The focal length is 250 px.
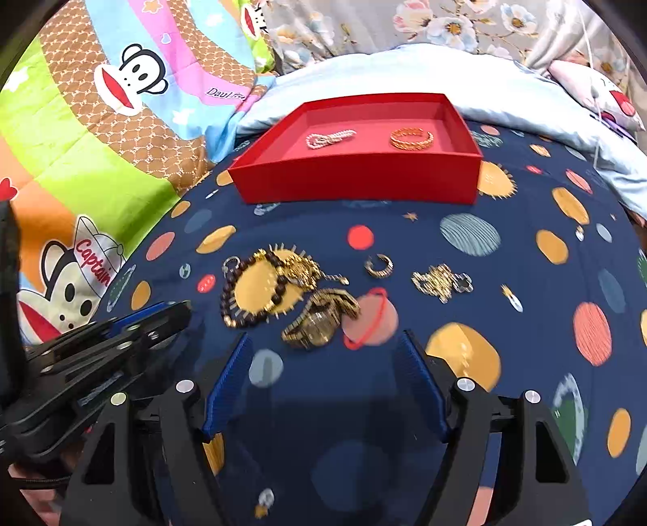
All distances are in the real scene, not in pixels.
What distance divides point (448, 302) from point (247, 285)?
0.150m

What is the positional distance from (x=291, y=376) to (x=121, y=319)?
124 mm

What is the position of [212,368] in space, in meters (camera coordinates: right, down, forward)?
(-0.043, 0.036, 0.083)

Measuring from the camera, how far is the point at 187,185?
1.234 feet

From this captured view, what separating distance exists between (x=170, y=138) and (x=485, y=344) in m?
0.577

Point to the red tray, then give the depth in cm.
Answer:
(356, 182), 20.8 cm

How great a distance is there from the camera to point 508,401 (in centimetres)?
6.4

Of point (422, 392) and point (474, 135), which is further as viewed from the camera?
point (474, 135)

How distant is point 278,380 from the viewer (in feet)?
0.463

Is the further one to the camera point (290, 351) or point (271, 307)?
point (271, 307)

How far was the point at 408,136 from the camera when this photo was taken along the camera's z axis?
0.293 meters

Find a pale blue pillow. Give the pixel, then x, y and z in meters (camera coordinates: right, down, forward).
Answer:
(404, 68), at (0.240, -0.613, 0.542)

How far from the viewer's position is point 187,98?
0.430m

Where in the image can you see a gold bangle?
(412,138)

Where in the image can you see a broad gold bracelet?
[319,319]

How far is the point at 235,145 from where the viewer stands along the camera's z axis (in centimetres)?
46.3

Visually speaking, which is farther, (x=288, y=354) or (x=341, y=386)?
(x=288, y=354)

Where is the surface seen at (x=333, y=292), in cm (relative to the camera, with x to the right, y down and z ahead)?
(0.6, 1.3, 16.0)

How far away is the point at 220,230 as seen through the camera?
0.253 meters

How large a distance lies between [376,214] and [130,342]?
0.651 feet

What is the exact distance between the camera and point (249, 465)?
109 mm
